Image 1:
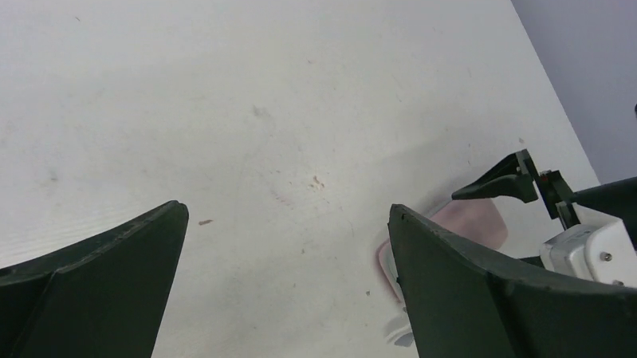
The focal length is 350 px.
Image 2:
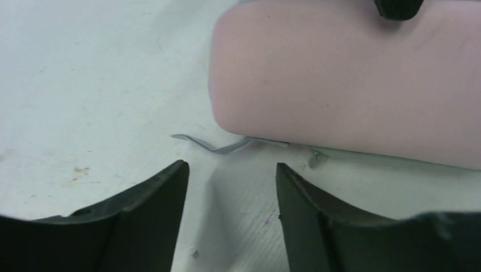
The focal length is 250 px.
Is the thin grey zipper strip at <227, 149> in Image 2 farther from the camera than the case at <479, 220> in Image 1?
No

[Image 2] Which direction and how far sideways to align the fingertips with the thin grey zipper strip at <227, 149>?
0.4 centimetres to the left

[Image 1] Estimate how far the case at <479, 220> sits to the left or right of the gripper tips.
24.0 centimetres to the right

